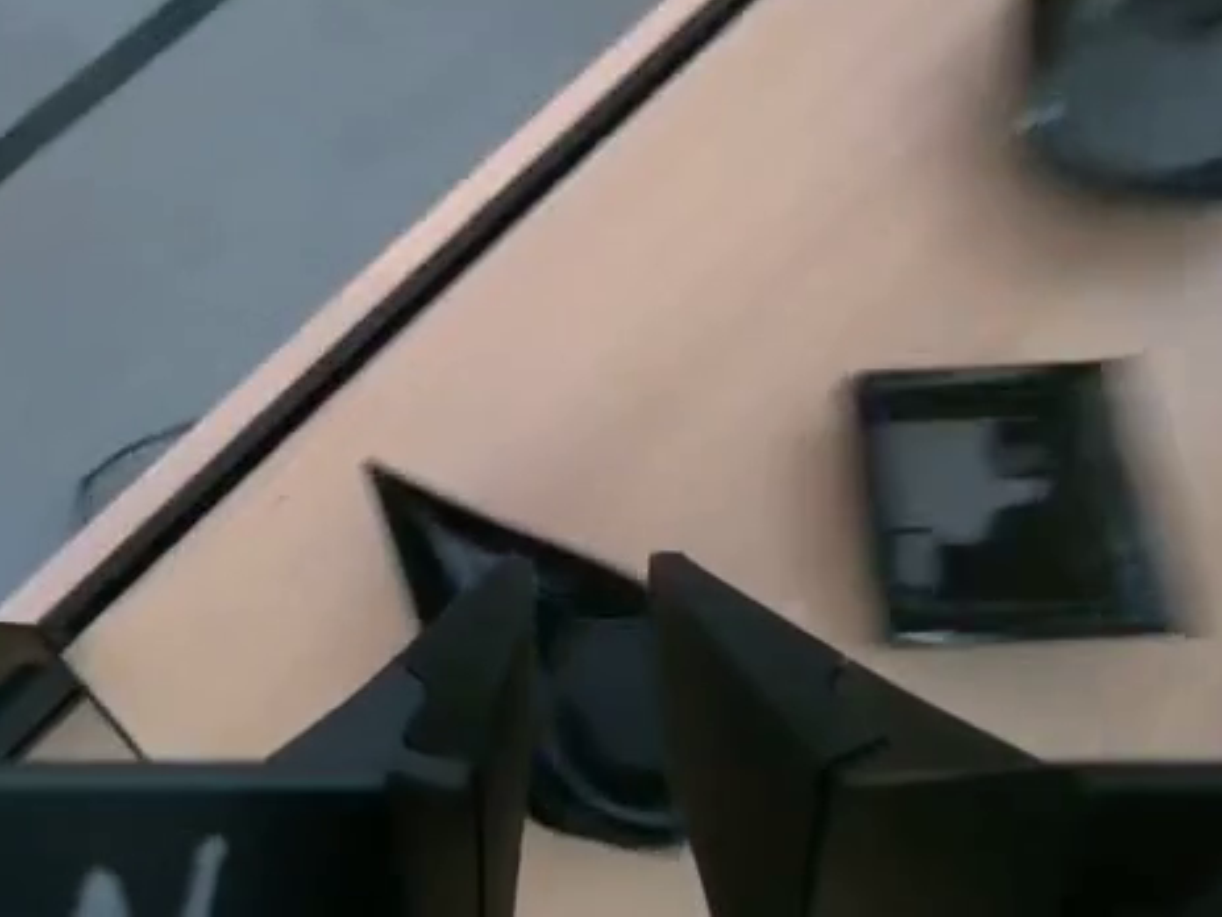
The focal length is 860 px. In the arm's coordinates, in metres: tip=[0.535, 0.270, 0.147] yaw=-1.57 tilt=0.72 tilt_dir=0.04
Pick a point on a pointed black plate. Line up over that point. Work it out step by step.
Pointed black plate: at (601, 783)
Where the gripper would land: (577, 674)
Gap right in the picture ≈ 0.005 m
Gap up in the picture ≈ -0.022 m
Picture right, in the arm's axes = (cos(yaw), sin(yaw)) = (cos(-1.57), sin(-1.57)) = (0.001, -1.000)
Picture up, in the arm's axes = (-sin(yaw), cos(yaw)) = (1.000, 0.001)
Move = gap right × picture right + gap up × picture up = 0.005 × (0.001, -1.000) + (-0.022) × (1.000, 0.001) = (-0.022, -0.005) m
New position = tip + move = (0.535, 0.270) + (-0.022, -0.005) = (0.513, 0.265) m
Length of the move = √((-0.022)² + (-0.005)²) = 0.023 m
Lined up before the move (within 0.02 m)? 0.023 ≥ 0.02, so no
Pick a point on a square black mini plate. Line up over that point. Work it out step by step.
Square black mini plate: at (1012, 538)
Where the gripper would land: (577, 674)
Gap right in the picture ≈ 0.098 m
Gap up in the picture ≈ 0.029 m
Picture right, in the arm's axes = (cos(yaw), sin(yaw)) = (cos(-1.57), sin(-1.57)) = (0.001, -1.000)
Picture up, in the arm's axes = (-sin(yaw), cos(yaw)) = (1.000, 0.001)
Move = gap right × picture right + gap up × picture up = 0.098 × (0.001, -1.000) + 0.029 × (1.000, 0.001) = (0.029, -0.098) m
New position = tip + move = (0.535, 0.270) + (0.029, -0.098) = (0.564, 0.172) m
Length of the move = √(0.029² + (-0.098)²) = 0.102 m
Lined up before the move (within 0.02 m)? 0.102 ≥ 0.02, so no
